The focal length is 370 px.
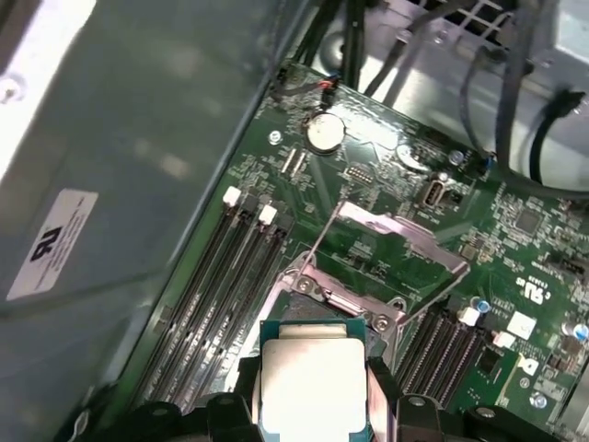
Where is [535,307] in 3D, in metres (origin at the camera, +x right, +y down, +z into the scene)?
(0.134, 0.046, 0.200)

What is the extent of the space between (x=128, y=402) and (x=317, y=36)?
0.238 metres

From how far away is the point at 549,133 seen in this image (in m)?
0.215

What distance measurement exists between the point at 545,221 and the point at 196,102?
19.3cm

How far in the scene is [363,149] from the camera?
0.665 ft

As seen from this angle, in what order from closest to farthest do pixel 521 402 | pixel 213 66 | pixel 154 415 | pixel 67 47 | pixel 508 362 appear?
1. pixel 67 47
2. pixel 154 415
3. pixel 213 66
4. pixel 508 362
5. pixel 521 402

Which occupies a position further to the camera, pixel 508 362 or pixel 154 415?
pixel 508 362

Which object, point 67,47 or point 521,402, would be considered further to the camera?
point 521,402

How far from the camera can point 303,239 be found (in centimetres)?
20.2

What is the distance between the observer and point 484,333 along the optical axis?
18.6 cm

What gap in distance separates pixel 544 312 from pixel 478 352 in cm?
4.5

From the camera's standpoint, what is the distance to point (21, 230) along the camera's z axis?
0.258 feet

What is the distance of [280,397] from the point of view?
0.149 m

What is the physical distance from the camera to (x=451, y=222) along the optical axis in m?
0.201

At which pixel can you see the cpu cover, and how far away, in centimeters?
[391,229], 20.0 centimeters

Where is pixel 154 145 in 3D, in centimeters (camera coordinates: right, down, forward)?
(-4.5, -2.6, 12.0)

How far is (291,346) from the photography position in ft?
0.495

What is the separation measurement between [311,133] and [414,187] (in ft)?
0.211
